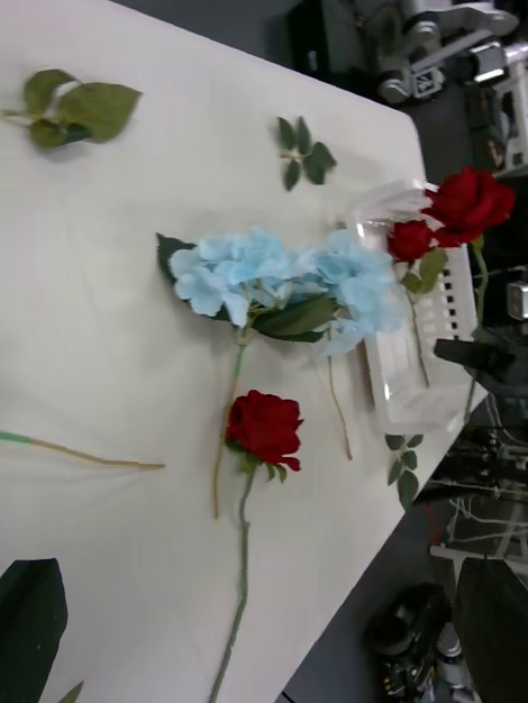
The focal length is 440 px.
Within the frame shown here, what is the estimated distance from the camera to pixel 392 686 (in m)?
2.037

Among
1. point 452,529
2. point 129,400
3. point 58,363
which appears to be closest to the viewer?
point 58,363

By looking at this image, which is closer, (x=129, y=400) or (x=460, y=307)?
(x=129, y=400)

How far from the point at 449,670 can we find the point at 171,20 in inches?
115.63

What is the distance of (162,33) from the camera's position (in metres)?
0.439

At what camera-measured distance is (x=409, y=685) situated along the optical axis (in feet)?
6.631

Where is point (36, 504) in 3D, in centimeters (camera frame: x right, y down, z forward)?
(-16.2, 10.9, 30.9)

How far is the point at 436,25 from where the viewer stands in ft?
5.678

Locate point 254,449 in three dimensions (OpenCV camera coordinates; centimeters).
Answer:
(-0.9, 9.8, 43.7)

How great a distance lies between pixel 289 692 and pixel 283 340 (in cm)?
171.9

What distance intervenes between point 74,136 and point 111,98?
52 mm

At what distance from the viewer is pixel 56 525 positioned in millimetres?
319

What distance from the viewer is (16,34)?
32.8 centimetres

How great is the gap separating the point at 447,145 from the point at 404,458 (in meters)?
3.568

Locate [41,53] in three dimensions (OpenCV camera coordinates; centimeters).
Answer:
(-17.5, -23.4, 34.2)

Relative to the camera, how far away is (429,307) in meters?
0.843

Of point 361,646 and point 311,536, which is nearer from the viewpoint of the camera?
point 311,536

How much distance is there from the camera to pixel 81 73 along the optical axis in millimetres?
366

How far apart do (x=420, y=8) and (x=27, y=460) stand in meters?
2.065

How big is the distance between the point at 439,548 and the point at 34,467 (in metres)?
2.928

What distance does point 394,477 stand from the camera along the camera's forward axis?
2.452 ft

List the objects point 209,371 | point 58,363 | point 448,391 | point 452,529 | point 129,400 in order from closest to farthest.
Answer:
point 58,363 < point 129,400 < point 209,371 < point 448,391 < point 452,529

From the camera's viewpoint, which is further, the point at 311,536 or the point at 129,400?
the point at 311,536
